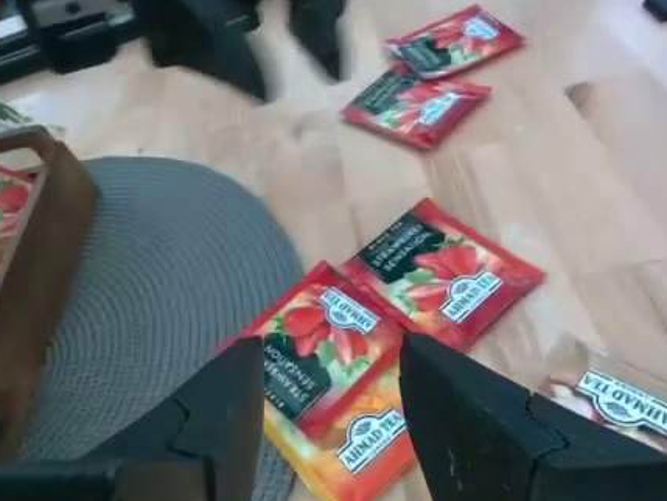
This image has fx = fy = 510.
Pixel x=128, y=434 sits 6 cm from the camera.
The distance from the camera to pixel x=55, y=81 is 49 cm.
The distance from the camera to pixel x=375, y=70 comes out to 38 cm.
The estimated depth of pixel x=495, y=13 from the camera is 39 cm.
